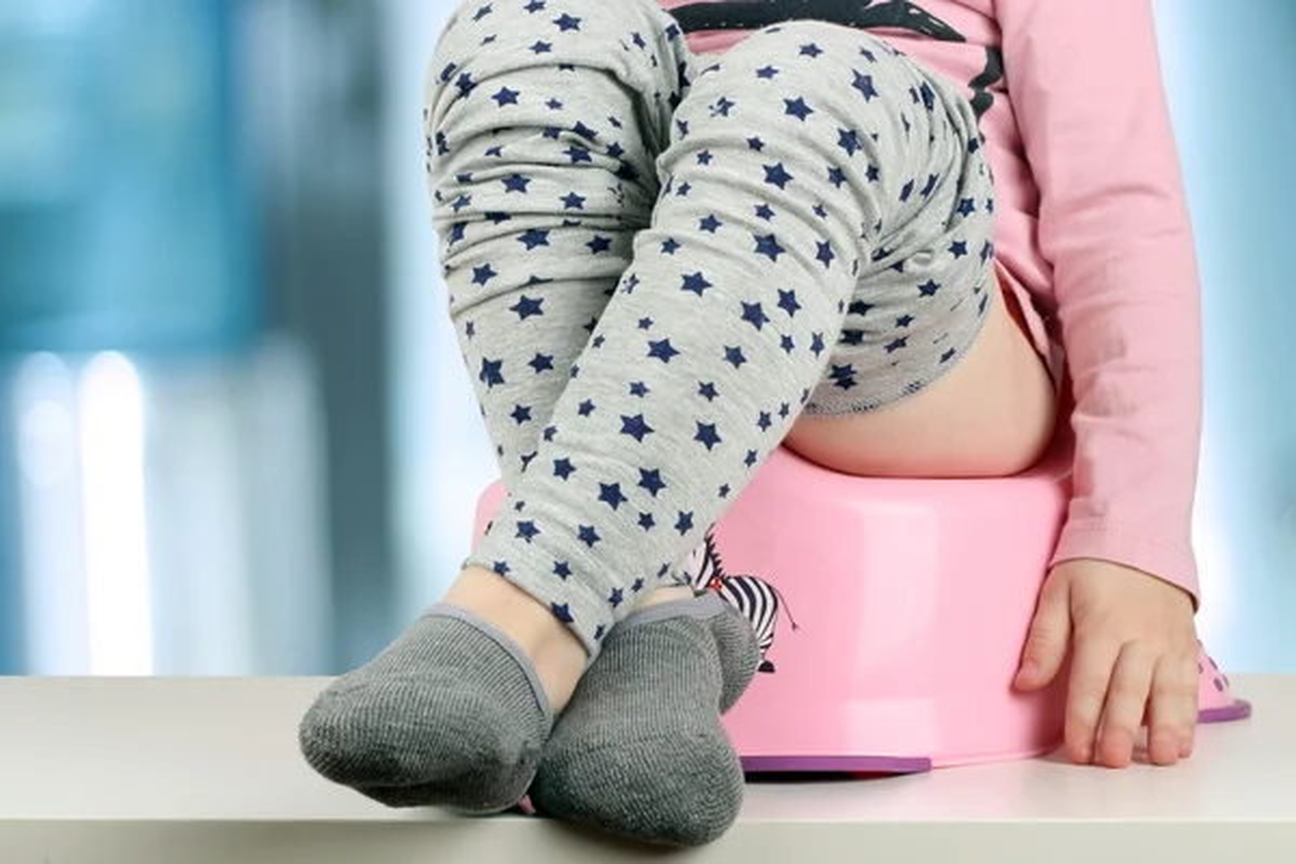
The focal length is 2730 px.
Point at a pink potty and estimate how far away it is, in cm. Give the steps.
Location: (893, 618)
Opposite edges: (478, 528), (1243, 703)
Apparent size = sqrt((1243 - 478)^2 + (703 - 528)^2) = 785 px
Physical size ≈ 39.0 cm
Distance = focal length * physical size / apparent size = 2730 * 39.0 / 785 = 135.6 cm
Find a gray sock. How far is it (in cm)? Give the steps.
Location: (655, 729)
Opposite edges: (605, 830), (718, 597)
Apparent size = sqrt((718 - 605)^2 + (830 - 597)^2) = 259 px
Physical size ≈ 10.6 cm
Distance = focal length * physical size / apparent size = 2730 * 10.6 / 259 = 111.7 cm
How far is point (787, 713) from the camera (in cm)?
134.7
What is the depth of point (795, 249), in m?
1.157
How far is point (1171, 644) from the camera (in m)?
1.367
